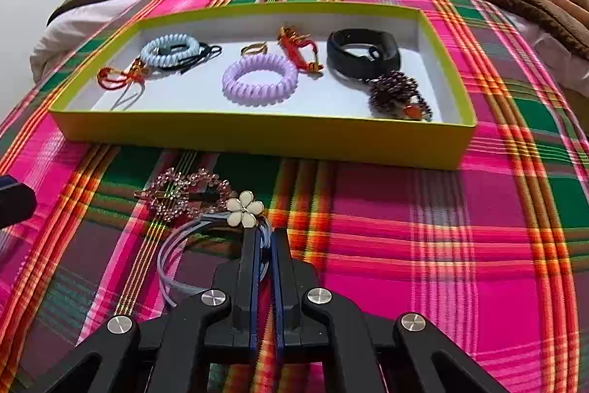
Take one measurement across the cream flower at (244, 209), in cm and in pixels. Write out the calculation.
Real size ≈ 1.5 cm
Edges: (227, 209), (263, 209)
Size in pixels = 263 − 227 = 36 px
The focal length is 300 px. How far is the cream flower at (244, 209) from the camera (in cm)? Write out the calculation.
Depth = focal length × real size ÷ size in pixels = 300 × 1.5 ÷ 36 = 12.5 cm
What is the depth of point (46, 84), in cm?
29.3
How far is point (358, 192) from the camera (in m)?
0.14
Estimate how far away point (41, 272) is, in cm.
13.5
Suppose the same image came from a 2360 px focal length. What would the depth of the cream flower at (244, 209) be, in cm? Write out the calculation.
Depth = focal length × real size ÷ size in pixels = 2360 × 1.5 ÷ 36 = 98.3 cm
